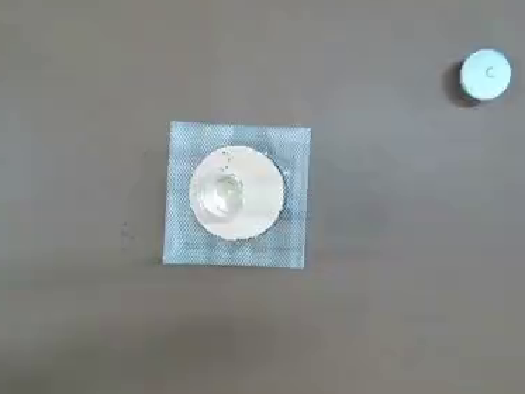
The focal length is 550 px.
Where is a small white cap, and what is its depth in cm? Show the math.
Position in the image: (486, 71)
Edge pixels: (460, 75), (511, 75)
Span in pixels = 511 - 460 = 51 px
Actual span: about 5.2 cm
Depth = focal length * actual span / span in pixels = 550 * 5.2 / 51 = 56.1 cm
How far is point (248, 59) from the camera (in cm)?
59.5
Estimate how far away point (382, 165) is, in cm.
59.8
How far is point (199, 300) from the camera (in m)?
0.614
